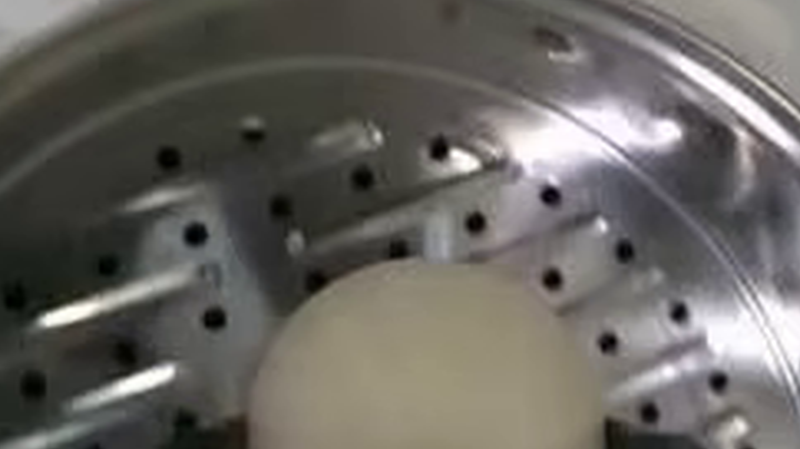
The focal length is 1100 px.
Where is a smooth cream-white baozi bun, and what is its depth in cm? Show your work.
Pixel: (414, 411)
Endpoints: (249, 404), (603, 404)
Size in pixels = 603 - 249 = 354 px
Real size ≈ 7.7 cm
Depth = focal length × real size / size in pixels = 1100 × 7.7 / 354 = 23.9 cm
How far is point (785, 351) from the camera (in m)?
0.32
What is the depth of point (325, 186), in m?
0.30
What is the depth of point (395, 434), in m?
0.23
